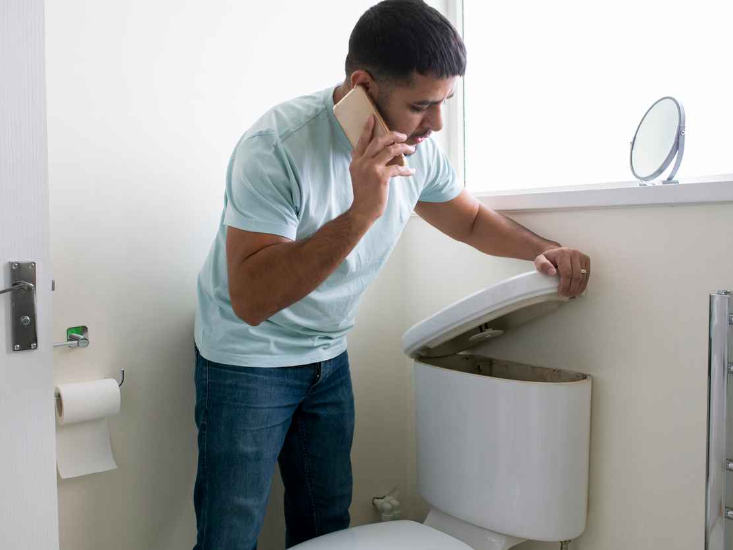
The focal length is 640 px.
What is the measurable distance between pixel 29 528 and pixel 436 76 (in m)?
1.03

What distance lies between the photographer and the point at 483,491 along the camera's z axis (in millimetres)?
1235

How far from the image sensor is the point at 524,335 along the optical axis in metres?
1.39

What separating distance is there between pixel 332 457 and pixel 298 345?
29cm

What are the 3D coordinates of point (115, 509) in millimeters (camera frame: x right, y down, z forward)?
(-520, 485, 1310)

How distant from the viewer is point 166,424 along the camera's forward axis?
1375mm

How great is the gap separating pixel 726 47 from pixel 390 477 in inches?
50.7

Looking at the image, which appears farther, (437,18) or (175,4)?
(175,4)

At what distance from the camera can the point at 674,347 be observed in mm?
1132

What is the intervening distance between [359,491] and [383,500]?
7 centimetres

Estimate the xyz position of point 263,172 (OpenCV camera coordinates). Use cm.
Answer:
(-17, -17, 105)

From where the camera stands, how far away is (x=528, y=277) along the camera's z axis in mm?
1150

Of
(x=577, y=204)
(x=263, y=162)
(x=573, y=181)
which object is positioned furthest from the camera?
(x=573, y=181)

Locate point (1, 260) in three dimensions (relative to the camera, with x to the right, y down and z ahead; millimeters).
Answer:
(-596, -24, 1030)

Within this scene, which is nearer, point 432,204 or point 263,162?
point 263,162

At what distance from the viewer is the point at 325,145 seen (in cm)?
114

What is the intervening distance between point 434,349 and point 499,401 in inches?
9.7

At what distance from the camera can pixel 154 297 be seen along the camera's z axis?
1.33 meters

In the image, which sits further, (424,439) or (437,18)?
(424,439)

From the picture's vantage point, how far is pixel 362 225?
3.39ft

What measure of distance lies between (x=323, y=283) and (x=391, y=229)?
178mm

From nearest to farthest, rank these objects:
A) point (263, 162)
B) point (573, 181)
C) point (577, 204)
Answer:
point (263, 162) → point (577, 204) → point (573, 181)

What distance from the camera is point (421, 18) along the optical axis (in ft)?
3.43
